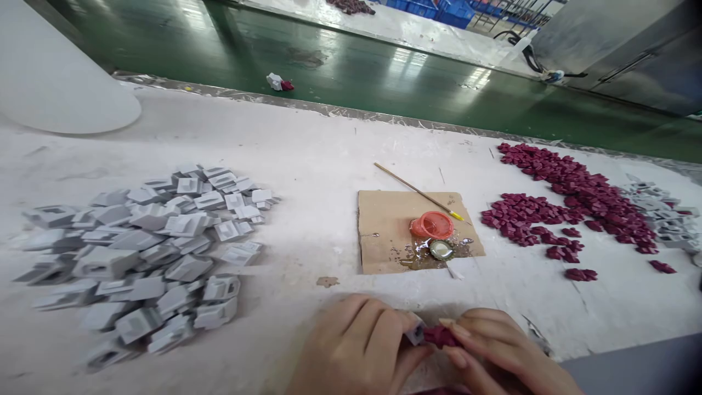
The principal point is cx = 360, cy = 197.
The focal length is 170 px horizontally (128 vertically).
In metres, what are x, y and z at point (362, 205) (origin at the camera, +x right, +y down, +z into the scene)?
(0.002, 0.013, 0.202)

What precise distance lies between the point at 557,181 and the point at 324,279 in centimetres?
43.7

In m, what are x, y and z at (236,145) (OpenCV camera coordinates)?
(-0.153, -0.084, 0.209)

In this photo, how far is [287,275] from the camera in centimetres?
15.9

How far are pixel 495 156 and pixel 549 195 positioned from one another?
0.412 ft

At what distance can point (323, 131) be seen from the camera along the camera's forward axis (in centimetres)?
25.1

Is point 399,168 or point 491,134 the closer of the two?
point 399,168

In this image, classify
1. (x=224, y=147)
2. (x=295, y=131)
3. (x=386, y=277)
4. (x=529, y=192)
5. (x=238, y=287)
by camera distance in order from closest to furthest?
1. (x=238, y=287)
2. (x=386, y=277)
3. (x=224, y=147)
4. (x=295, y=131)
5. (x=529, y=192)

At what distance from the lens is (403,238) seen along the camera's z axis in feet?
0.64

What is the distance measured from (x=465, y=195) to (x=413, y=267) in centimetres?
16.0

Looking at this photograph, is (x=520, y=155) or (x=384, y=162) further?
(x=520, y=155)

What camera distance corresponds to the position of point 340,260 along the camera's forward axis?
0.572ft

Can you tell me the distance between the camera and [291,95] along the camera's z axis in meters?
0.28

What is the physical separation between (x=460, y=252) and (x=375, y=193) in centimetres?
13.6

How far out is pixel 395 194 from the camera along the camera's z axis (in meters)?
0.22

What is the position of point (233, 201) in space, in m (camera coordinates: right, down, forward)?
(-0.119, 0.005, 0.159)

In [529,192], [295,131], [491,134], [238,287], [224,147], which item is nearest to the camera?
[238,287]

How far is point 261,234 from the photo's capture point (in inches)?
6.72

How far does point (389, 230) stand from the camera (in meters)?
0.20

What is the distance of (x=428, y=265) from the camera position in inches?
7.31

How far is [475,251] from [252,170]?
0.29 metres

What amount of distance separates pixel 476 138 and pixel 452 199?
0.645 ft

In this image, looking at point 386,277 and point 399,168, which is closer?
point 386,277
